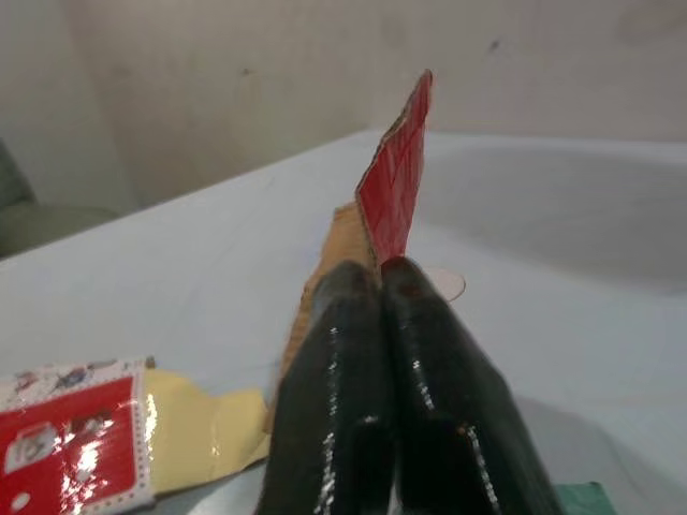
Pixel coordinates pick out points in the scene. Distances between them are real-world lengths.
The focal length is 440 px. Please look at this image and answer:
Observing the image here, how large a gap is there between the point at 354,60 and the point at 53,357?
710mm

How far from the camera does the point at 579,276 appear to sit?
0.948 feet

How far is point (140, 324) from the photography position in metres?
0.295

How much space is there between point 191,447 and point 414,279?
0.143 meters

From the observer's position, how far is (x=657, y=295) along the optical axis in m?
0.260

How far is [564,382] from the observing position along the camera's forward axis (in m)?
0.206

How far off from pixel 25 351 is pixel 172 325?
9.3cm

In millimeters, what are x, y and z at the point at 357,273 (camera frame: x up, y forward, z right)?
(-4, 86, 3)

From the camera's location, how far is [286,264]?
1.148 feet

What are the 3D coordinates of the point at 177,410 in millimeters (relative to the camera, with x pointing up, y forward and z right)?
(-70, 191, -72)

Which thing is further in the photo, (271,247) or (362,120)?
(362,120)

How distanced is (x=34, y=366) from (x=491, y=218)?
1.176 ft

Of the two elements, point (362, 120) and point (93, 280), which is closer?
point (93, 280)

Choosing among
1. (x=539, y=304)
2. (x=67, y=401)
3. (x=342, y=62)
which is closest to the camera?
(x=67, y=401)

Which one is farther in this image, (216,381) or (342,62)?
(342,62)

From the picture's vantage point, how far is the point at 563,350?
0.226m

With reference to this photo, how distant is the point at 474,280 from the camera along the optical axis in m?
0.298

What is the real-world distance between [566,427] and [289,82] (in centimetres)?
85.4

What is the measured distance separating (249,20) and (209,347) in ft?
2.758

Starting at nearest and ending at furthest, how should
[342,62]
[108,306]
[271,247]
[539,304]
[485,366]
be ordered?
[485,366] < [539,304] < [108,306] < [271,247] < [342,62]

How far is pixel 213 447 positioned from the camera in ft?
0.594

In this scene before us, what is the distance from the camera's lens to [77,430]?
0.181 metres

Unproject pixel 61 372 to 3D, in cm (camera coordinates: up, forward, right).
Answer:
(-6.3, 22.6, -14.6)
